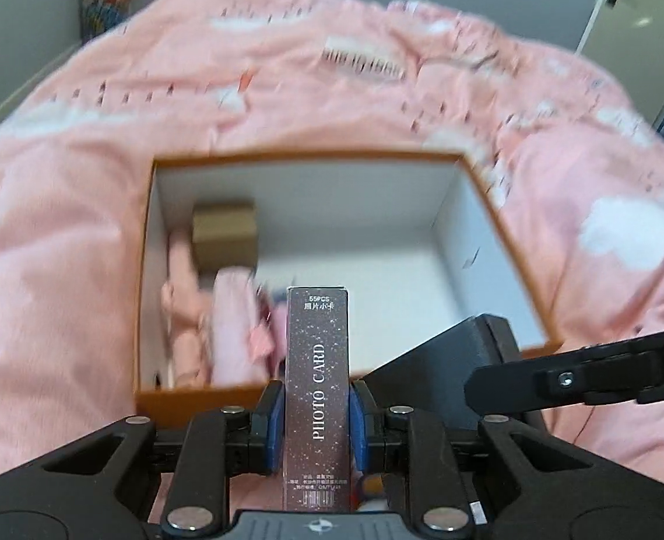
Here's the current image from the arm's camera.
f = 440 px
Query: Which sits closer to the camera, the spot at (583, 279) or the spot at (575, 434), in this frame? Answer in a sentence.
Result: The spot at (575, 434) is nearer the lens.
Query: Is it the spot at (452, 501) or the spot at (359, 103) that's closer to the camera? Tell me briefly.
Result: The spot at (452, 501), I think.
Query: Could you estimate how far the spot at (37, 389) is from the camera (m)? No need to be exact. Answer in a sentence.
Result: I'd say 0.20 m.
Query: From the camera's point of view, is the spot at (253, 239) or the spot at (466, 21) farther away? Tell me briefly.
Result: the spot at (466, 21)
